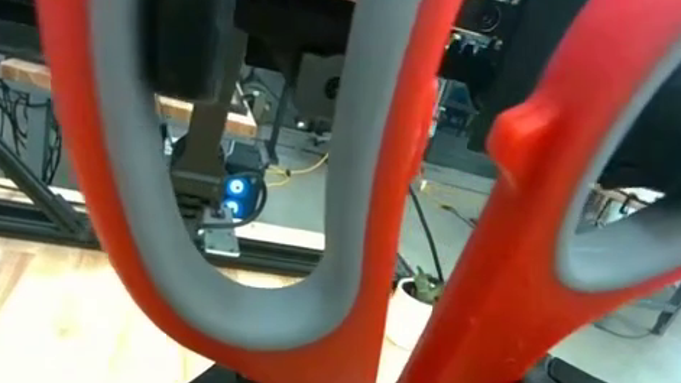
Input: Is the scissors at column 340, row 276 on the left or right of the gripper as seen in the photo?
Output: left
